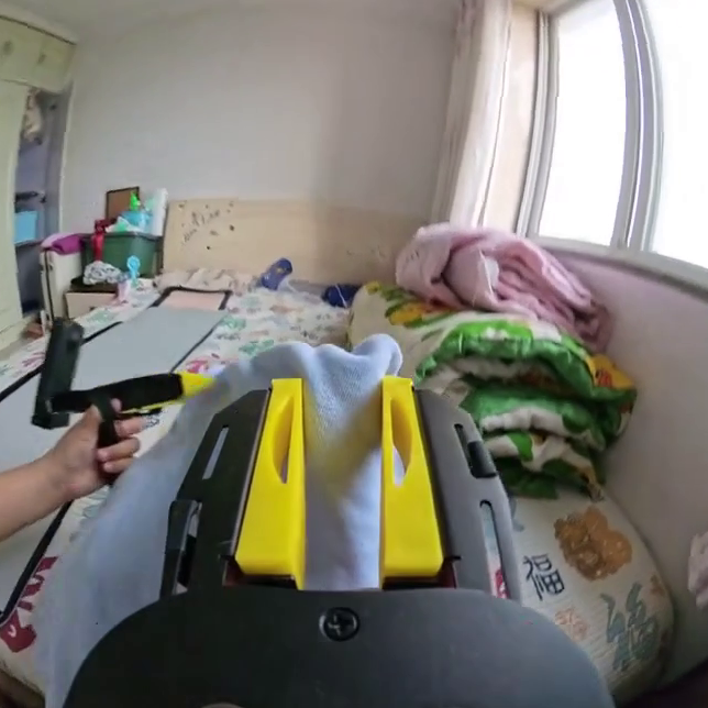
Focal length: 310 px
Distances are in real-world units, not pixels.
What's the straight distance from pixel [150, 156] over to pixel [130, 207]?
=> 0.58m
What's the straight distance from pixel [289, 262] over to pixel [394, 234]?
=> 0.97m
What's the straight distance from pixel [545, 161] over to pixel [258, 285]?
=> 2.39m
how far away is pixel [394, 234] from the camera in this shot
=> 2.75m
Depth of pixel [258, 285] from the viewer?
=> 2.57m
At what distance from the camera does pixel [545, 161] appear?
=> 1.65m
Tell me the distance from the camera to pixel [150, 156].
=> 2.30m
